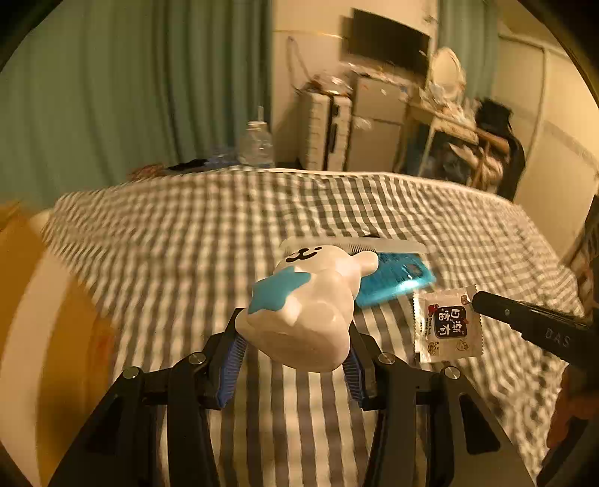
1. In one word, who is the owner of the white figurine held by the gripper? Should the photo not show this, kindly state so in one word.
Unknown
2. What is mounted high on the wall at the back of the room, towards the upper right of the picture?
It is a dark flat screen that resembles a television.
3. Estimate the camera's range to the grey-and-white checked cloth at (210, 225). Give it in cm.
~22.5 cm
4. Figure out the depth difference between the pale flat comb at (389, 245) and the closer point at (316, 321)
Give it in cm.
~14.3 cm
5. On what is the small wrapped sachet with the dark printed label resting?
The sachet is resting on the checked cloth that covers the bed.
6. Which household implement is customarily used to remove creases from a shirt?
A clothes iron
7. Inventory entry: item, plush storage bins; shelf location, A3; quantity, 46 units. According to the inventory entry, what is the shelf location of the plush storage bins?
The shelf location of the plush storage bins is A3.
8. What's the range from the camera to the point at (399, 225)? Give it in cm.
~24.4 cm
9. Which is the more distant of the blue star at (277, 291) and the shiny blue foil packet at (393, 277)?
the shiny blue foil packet
